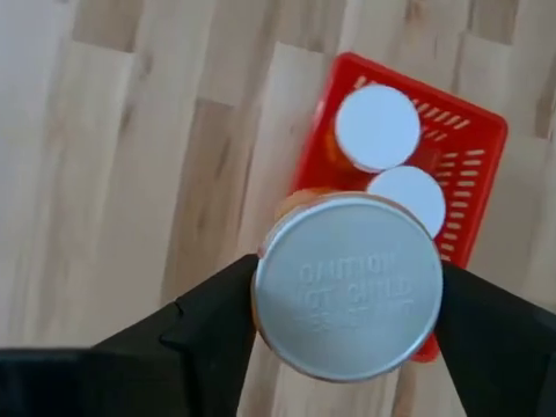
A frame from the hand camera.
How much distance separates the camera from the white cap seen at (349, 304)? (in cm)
8.7 cm

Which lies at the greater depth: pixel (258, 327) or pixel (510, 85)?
pixel (510, 85)

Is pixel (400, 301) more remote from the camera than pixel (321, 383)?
nope

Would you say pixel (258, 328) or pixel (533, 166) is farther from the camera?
pixel (533, 166)

